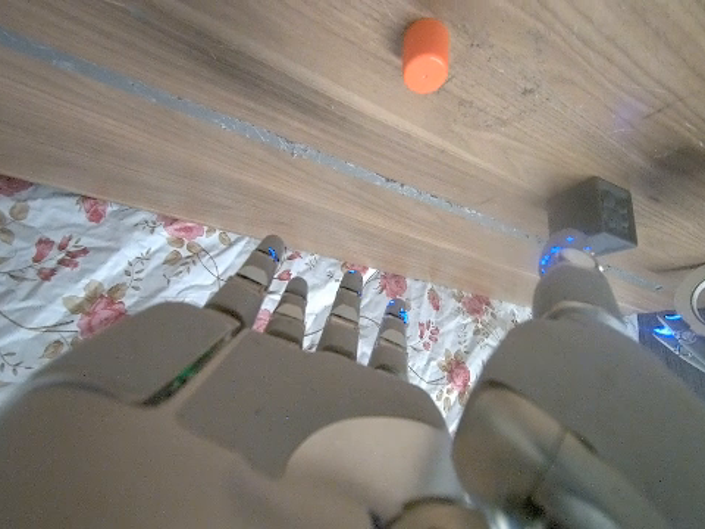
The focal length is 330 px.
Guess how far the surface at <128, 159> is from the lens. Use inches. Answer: 14.0
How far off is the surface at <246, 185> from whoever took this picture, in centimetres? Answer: 38.0
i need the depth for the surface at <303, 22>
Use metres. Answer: 0.198
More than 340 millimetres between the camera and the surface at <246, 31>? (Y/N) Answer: N.
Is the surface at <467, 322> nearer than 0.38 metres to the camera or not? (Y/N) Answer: N.
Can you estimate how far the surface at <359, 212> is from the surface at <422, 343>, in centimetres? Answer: 31.4
